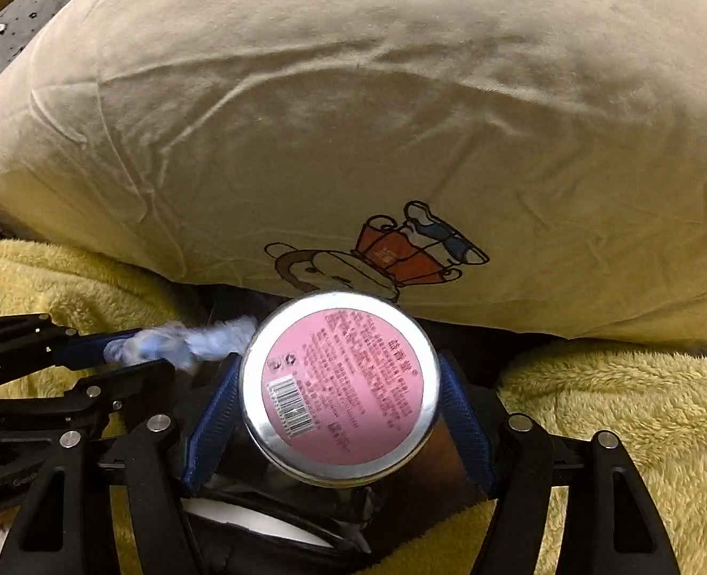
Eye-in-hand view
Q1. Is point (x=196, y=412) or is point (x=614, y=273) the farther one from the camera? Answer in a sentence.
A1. That would be point (x=614, y=273).

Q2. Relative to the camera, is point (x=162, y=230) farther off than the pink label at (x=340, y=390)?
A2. yep

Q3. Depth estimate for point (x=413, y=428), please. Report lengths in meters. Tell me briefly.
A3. Somewhere near 0.092 meters.

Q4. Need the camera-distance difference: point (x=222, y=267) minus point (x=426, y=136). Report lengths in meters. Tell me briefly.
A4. Just about 0.121 meters.

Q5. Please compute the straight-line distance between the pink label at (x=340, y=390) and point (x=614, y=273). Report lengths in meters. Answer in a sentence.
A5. I'd say 0.126 meters.

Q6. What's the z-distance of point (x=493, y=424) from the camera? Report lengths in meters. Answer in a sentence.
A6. The depth is 0.077 meters.

